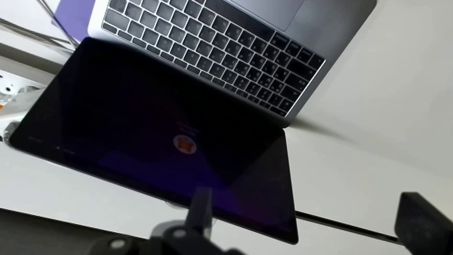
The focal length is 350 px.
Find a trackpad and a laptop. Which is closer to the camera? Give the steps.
Trackpad: pixel (274, 6), depth ≈ 43.1 cm
Laptop: pixel (127, 120), depth ≈ 37.7 cm
Comparison: 37.7 < 43.1
Closer to the camera: laptop
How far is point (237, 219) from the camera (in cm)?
36.9
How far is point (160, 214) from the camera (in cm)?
65.0
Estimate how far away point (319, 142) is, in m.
0.570
